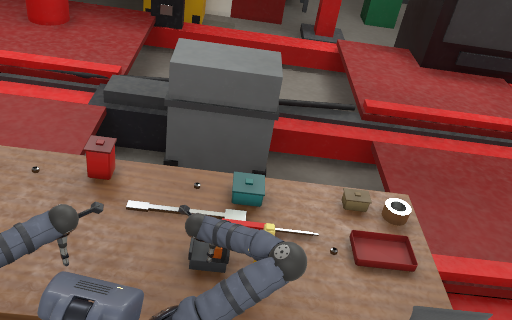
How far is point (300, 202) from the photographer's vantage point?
1.946 m

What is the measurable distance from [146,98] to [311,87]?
6.585 ft

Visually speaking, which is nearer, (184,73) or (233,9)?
(184,73)

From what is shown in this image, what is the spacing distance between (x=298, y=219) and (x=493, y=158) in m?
2.318

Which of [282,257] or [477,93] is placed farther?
[477,93]

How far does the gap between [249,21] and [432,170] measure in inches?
146.85

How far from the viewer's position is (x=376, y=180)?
3.737 meters

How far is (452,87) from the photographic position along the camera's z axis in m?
4.518

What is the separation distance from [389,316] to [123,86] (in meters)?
2.616

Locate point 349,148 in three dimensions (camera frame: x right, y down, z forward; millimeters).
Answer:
(721, -89, 3745)

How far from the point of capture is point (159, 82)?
11.942ft

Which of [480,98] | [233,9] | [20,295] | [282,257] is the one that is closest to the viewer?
[282,257]

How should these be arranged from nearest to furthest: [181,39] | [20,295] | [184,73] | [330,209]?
[20,295] < [330,209] < [184,73] < [181,39]

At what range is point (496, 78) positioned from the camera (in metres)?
4.867

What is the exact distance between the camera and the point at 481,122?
3889mm

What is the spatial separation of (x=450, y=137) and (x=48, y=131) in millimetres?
2980

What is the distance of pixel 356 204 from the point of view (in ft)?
6.329

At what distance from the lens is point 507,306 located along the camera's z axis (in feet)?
8.248

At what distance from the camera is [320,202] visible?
1964 mm

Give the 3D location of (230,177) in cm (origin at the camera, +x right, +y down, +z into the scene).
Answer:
(-10.6, 7.3, 201.4)

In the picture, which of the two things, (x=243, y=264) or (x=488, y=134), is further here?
(x=488, y=134)

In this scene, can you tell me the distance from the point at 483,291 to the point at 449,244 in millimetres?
309

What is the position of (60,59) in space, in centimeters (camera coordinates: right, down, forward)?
(-149.6, -76.9, 371.5)
